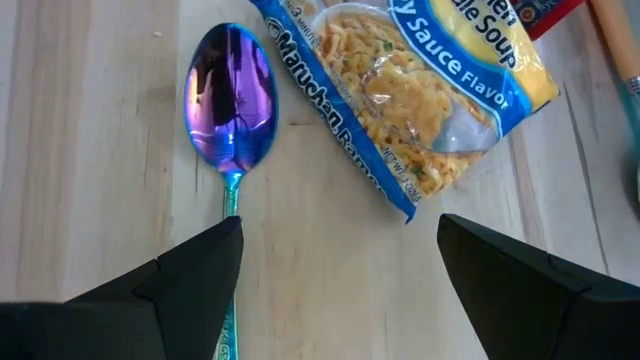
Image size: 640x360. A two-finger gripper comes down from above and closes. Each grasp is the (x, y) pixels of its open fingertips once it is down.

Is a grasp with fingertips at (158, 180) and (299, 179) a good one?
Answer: No

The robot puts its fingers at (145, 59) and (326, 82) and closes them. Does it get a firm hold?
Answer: No

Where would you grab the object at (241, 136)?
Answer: [[164, 107], [300, 113]]

